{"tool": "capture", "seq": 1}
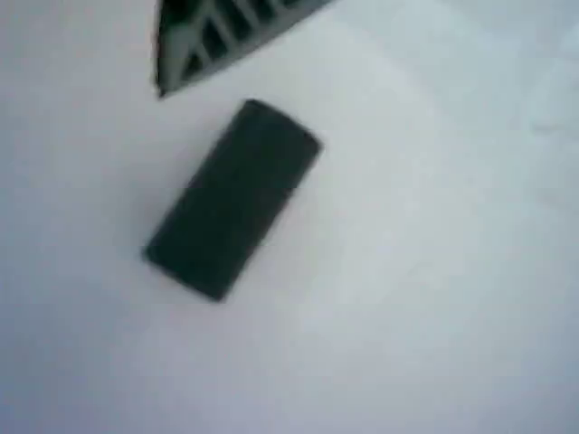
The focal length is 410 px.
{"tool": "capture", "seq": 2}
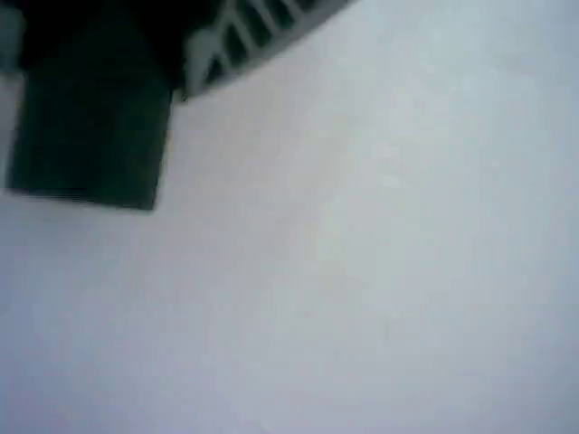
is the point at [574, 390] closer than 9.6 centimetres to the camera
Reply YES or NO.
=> NO
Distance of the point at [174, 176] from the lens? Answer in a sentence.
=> I'd estimate 16.8 centimetres.
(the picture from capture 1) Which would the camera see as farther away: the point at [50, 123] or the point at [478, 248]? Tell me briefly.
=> Farther: the point at [50, 123]
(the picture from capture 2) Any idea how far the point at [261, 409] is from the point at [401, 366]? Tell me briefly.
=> ~5.5 centimetres
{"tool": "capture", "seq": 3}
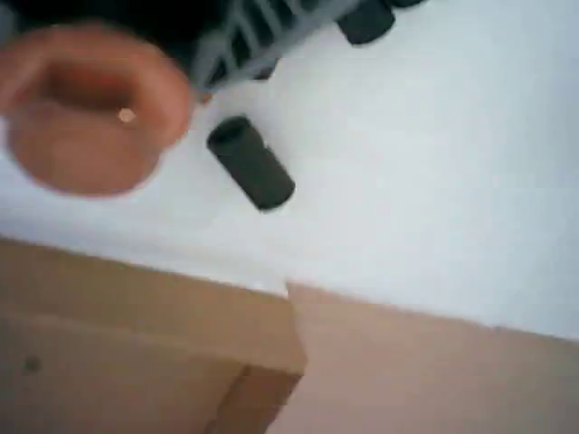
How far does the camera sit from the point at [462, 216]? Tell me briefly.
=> About 31.3 centimetres.
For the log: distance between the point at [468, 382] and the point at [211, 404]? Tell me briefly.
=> 16.2 centimetres
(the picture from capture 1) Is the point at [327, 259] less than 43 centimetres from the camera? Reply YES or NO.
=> YES
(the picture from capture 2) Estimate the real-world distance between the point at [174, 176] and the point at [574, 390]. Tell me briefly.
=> Just about 15.9 centimetres.
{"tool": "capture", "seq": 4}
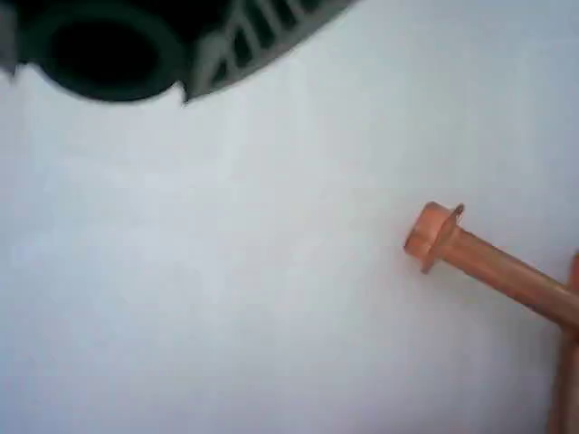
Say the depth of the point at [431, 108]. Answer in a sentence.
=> That's 23.0 centimetres.
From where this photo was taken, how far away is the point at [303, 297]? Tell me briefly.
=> Close to 25.5 centimetres.
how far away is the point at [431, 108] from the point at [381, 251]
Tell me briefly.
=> Roughly 8.7 centimetres.
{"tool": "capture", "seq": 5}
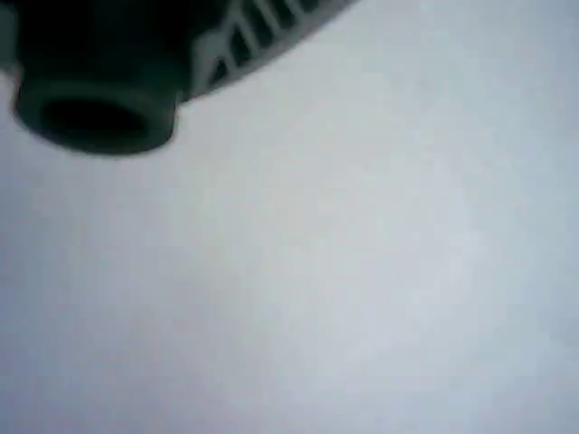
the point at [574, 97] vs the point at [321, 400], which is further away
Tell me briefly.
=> The point at [321, 400], I'd say.
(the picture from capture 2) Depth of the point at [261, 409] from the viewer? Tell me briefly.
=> Looks like 15.6 centimetres.
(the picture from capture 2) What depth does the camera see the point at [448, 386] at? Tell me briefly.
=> Approximately 13.9 centimetres.
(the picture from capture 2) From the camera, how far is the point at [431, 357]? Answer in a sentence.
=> Its depth is about 14.1 centimetres.
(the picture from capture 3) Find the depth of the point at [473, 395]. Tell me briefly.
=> 24.8 centimetres from the camera.
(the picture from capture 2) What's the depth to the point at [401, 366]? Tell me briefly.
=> Depth: 14.3 centimetres.
